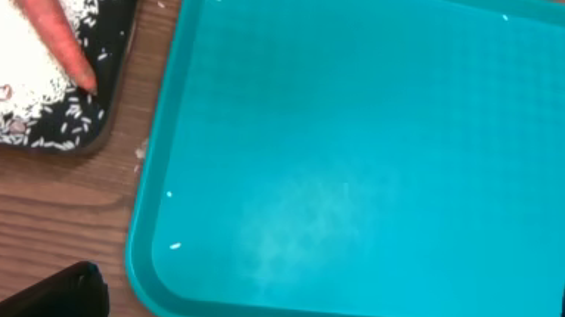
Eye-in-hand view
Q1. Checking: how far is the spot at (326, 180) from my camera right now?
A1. 35.8 cm

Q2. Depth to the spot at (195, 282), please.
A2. 33.1 cm

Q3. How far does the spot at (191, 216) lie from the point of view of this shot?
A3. 34.1 cm

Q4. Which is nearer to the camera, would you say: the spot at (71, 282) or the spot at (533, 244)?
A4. the spot at (71, 282)

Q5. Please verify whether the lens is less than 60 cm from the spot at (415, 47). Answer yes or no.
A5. yes

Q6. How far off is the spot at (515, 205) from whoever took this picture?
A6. 37.1 cm

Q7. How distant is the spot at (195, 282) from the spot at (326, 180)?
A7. 11.4 cm

